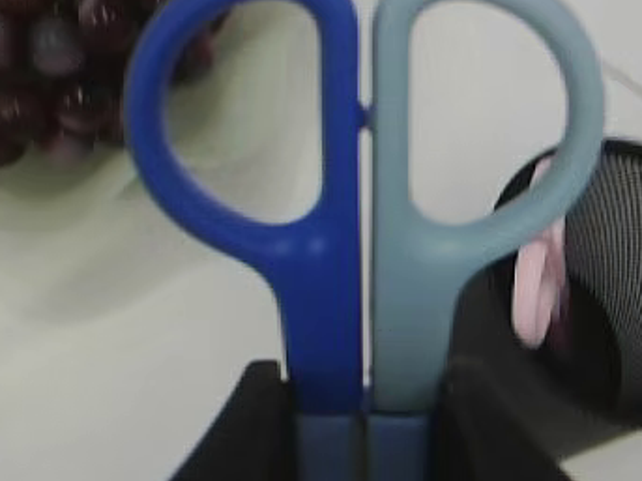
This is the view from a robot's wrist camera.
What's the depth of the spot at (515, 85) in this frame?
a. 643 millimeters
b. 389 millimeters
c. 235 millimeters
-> b
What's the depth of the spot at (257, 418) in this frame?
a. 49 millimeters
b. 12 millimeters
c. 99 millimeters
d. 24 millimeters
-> c
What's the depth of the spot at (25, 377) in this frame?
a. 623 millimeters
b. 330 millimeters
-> b
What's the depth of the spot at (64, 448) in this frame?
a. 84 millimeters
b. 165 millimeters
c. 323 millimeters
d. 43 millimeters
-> c
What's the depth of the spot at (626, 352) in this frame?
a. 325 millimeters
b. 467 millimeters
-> a
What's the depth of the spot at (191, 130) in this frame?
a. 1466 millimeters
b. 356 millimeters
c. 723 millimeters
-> b
